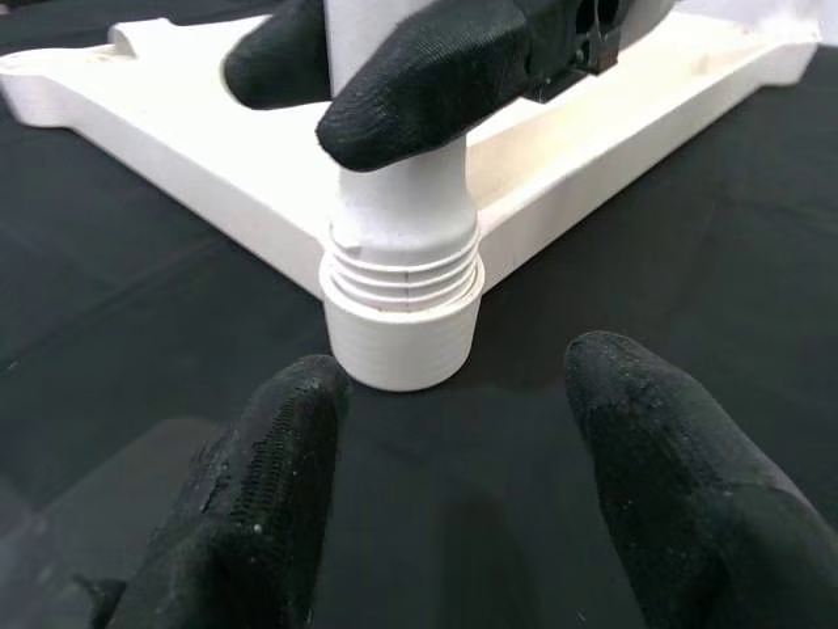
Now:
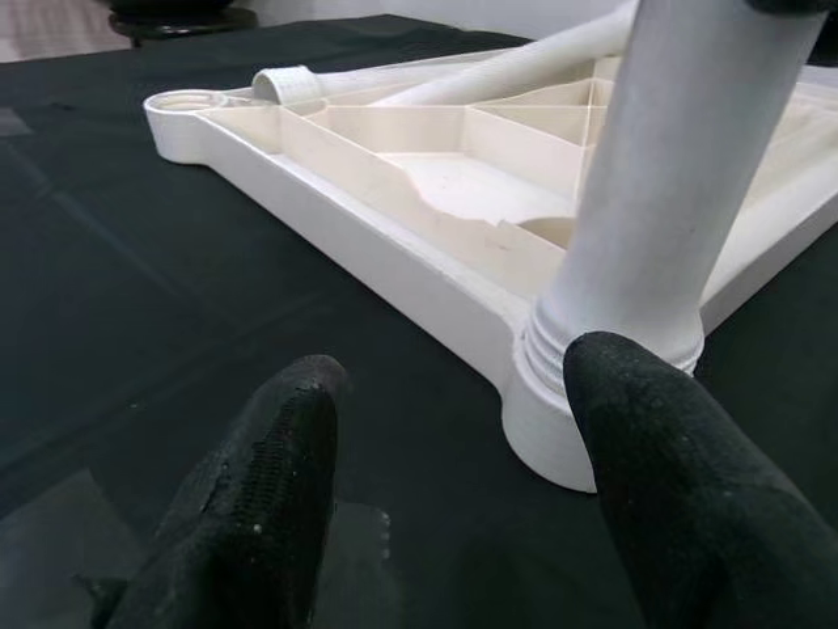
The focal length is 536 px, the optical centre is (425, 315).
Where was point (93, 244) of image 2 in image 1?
out of view
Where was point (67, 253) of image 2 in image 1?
out of view
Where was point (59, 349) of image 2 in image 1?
out of view
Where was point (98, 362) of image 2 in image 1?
out of view
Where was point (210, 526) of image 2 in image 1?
on the gripper
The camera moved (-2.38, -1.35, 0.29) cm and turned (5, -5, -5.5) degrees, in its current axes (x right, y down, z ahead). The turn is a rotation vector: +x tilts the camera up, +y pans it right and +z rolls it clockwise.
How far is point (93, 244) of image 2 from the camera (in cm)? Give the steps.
Match in image 1: out of view, so can't triangulate
Estimated depth ≈ 30.2 cm
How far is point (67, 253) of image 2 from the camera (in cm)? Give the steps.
Match in image 1: out of view, so can't triangulate
Estimated depth ≈ 29.5 cm
